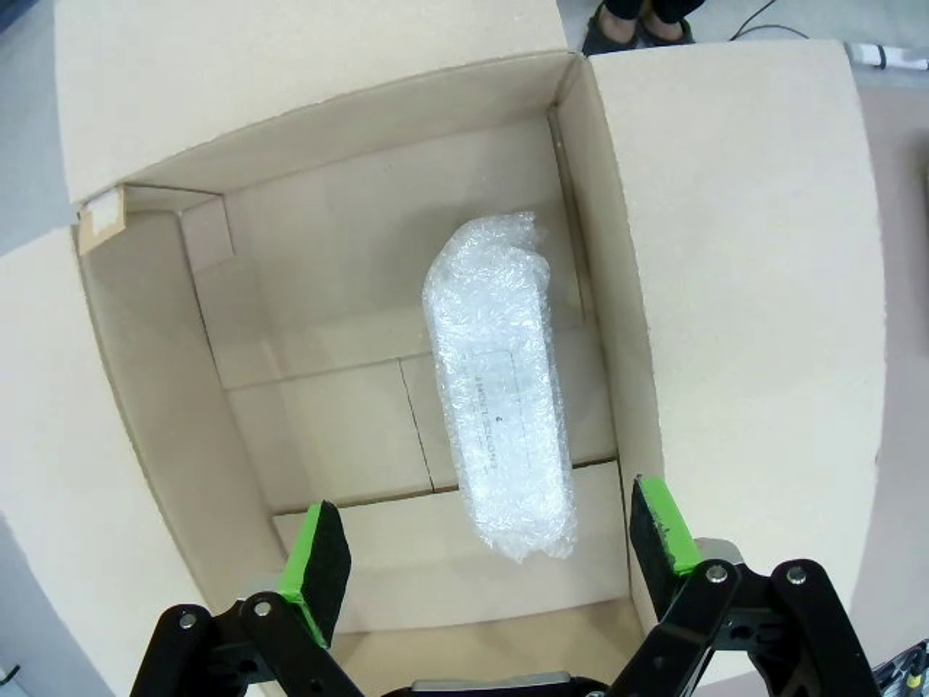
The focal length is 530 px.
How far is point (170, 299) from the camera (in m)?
0.290
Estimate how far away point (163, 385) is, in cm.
26.8
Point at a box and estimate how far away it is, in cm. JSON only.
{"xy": [218, 352], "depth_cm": 32.7}
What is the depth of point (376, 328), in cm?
31.7
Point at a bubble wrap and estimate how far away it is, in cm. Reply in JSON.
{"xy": [485, 304], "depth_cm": 22.5}
